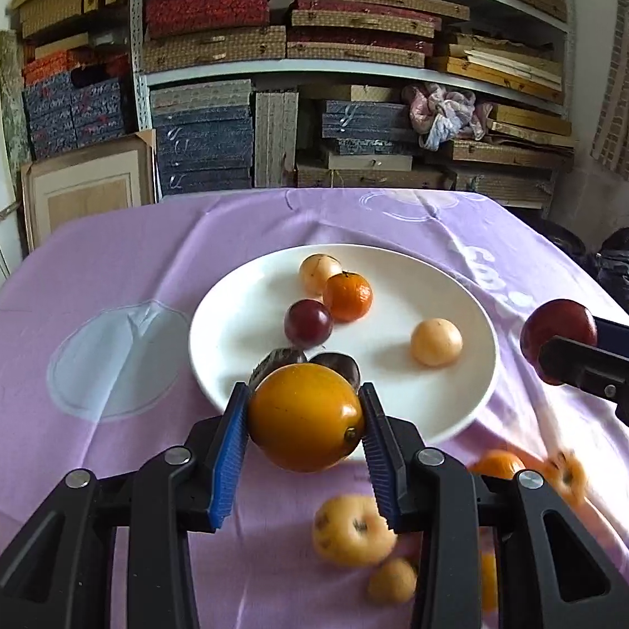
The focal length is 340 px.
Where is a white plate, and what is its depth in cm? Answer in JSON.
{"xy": [415, 272], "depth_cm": 35.1}
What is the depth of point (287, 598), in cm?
14.0
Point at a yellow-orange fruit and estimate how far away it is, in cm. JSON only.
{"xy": [307, 416], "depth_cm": 9.8}
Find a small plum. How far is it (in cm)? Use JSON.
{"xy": [308, 323], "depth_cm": 27.4}
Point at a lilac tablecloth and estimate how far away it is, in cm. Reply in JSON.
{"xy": [82, 272], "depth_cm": 41.4}
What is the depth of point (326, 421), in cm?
9.8
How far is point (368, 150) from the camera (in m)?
1.245
